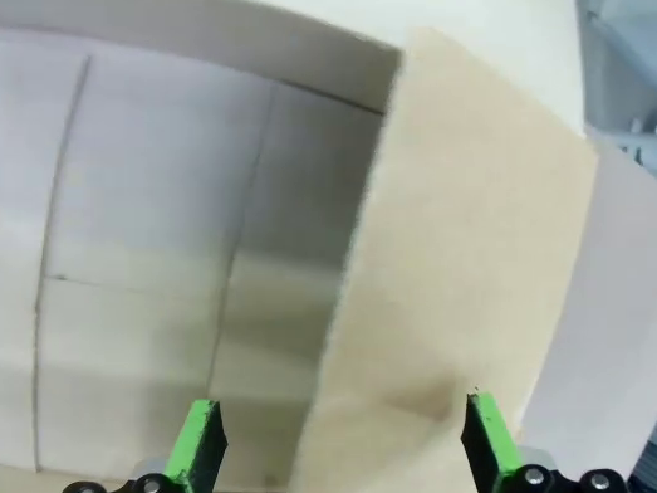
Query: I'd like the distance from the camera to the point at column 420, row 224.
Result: Roughly 127 mm.
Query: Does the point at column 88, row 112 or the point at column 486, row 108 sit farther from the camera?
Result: The farther one is the point at column 88, row 112.
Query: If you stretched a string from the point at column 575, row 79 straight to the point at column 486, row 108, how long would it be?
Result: About 88 mm.
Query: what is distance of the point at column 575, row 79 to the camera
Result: Estimated at 181 mm.
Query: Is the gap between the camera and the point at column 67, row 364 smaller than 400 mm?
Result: yes
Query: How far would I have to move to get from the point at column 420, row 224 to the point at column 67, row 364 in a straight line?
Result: ~200 mm
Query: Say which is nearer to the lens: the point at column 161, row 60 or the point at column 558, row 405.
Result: The closer one is the point at column 161, row 60.
